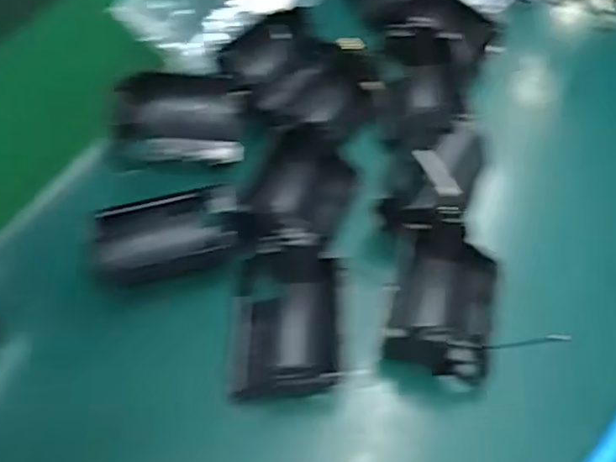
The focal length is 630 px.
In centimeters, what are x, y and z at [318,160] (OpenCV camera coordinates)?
(0.6, -4.1, 36.9)

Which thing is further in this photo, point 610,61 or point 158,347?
point 610,61

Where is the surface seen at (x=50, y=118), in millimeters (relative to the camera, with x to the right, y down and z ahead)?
(-218, -96, 547)

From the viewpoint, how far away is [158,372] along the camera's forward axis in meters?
0.349

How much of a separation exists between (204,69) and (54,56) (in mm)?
207

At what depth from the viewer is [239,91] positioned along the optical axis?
370mm

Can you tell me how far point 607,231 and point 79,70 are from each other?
1.498 ft

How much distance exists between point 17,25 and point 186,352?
33.8cm

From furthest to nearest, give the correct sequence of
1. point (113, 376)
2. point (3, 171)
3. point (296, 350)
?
point (3, 171) > point (113, 376) > point (296, 350)

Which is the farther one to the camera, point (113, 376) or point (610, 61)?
point (610, 61)

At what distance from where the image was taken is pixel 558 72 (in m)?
0.447

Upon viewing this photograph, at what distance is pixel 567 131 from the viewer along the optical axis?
44.0 centimetres

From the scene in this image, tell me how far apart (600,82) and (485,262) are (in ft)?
0.660

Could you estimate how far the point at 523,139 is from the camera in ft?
1.471

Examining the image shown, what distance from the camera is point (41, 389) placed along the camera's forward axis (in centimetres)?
31.4

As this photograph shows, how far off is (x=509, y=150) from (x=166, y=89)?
0.243m

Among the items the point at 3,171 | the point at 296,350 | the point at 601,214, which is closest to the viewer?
the point at 296,350

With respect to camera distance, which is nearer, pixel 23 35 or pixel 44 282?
pixel 44 282

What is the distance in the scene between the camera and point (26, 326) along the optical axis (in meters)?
0.311

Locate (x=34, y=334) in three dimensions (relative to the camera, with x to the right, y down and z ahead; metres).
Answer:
(-0.129, 0.049, 0.313)

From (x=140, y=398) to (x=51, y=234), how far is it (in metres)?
0.097

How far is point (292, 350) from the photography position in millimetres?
305

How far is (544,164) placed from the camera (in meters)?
0.443
